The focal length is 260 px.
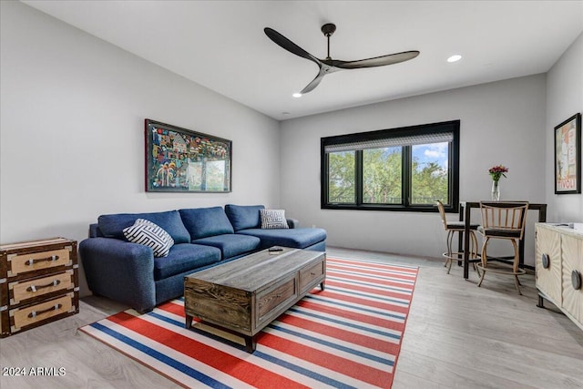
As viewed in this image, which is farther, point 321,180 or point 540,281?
point 321,180

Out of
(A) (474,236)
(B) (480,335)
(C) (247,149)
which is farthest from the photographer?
(C) (247,149)

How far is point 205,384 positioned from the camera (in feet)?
4.57

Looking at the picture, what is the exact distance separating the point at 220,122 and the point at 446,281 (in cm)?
391

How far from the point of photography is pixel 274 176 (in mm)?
5551

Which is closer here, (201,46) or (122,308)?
(122,308)

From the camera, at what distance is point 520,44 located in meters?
2.76

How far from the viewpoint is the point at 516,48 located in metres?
2.86

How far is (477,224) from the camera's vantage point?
3.54 metres

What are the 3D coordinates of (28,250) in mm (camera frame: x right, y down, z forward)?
(-1997, 422, 1952)

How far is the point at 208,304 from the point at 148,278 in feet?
2.32

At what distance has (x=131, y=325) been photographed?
201cm

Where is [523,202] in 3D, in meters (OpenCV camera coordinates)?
(2.45, 0.09, 2.72)

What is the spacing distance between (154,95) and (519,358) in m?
4.23

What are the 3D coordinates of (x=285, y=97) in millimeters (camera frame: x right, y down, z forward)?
(-98, -1621, 4273)

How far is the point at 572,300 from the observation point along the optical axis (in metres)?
1.85

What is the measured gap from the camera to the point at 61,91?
2.44 meters

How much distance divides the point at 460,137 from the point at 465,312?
2766 millimetres

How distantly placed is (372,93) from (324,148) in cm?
139

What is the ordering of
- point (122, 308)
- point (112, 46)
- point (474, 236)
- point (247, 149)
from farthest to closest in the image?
point (247, 149) → point (474, 236) → point (112, 46) → point (122, 308)

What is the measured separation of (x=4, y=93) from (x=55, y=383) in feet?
7.42

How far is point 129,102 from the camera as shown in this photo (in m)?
2.99
